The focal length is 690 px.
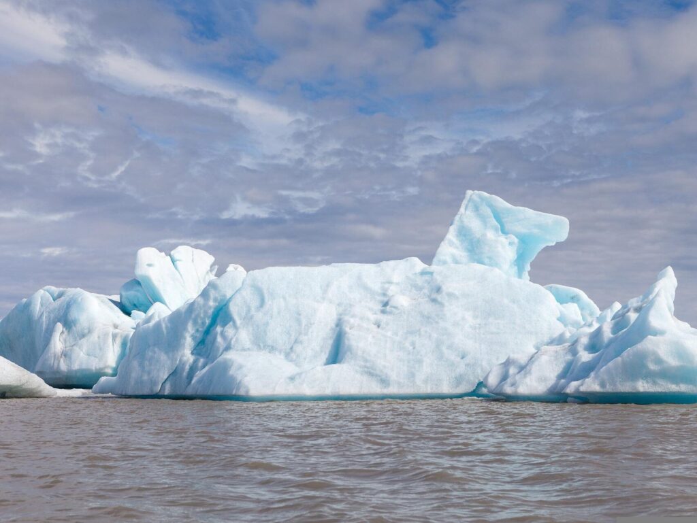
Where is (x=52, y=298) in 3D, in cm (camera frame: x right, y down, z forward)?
(-1012, 126, 2347)

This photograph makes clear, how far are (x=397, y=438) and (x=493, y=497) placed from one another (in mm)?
2977

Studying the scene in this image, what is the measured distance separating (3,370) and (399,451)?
43.9 feet

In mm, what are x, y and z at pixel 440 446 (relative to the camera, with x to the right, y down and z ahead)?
(888, 1796, 6652)

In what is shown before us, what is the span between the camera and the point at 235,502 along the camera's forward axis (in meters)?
4.43

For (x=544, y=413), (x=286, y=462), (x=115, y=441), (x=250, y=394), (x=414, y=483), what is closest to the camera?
(x=414, y=483)

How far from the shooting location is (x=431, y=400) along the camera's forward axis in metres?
13.1

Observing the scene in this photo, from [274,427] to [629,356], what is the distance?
5.71 metres

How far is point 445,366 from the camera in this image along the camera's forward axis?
43.3ft

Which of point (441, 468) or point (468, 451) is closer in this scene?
point (441, 468)

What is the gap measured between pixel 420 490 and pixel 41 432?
240 inches

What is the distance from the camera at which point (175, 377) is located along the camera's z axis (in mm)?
15266

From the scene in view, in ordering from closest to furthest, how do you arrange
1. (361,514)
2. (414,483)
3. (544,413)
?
(361,514) → (414,483) → (544,413)

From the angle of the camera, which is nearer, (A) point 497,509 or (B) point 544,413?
(A) point 497,509

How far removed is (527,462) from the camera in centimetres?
568

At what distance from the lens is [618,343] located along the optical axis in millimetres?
11422

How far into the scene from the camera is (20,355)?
23547mm

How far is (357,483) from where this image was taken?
494 cm

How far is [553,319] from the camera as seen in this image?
14094 mm

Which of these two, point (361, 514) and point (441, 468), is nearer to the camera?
point (361, 514)

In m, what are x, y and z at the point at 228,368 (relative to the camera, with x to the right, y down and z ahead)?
(-2.41, 2.15, 13.77)

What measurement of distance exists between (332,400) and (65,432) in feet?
19.3

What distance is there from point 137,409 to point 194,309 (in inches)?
133
